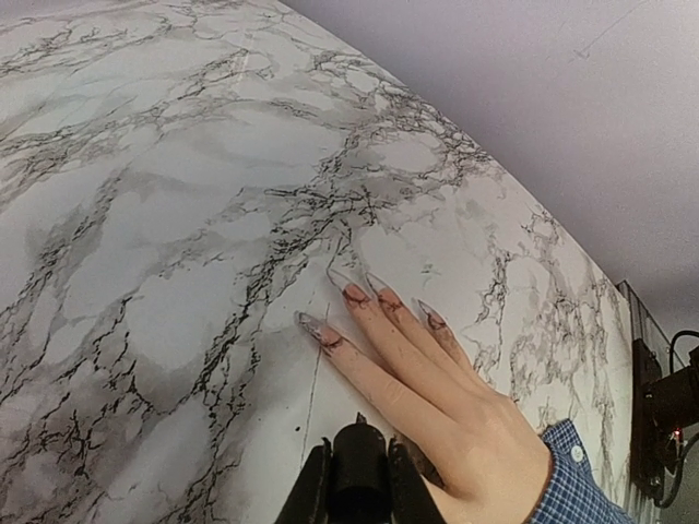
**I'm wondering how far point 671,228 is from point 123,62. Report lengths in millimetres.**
about 642 millimetres

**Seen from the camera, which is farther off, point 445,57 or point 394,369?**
point 445,57

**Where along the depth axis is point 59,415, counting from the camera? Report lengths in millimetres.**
about 104 millimetres

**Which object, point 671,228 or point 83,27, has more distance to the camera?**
point 671,228

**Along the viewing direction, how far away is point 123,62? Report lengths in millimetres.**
about 224 millimetres

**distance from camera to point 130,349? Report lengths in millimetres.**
about 134 millimetres

